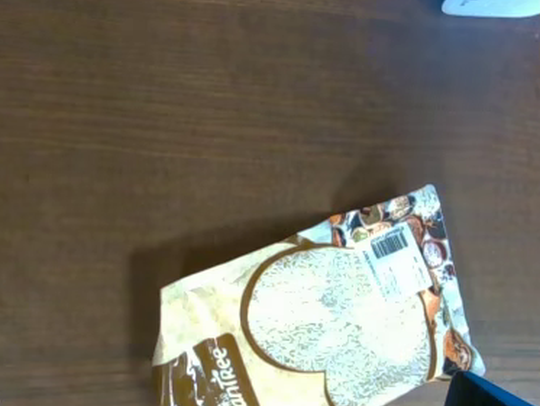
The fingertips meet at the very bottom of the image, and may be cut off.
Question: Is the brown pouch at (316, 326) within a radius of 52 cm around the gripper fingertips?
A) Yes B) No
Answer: A)

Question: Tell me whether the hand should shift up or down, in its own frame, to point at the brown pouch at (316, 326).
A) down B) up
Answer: A)

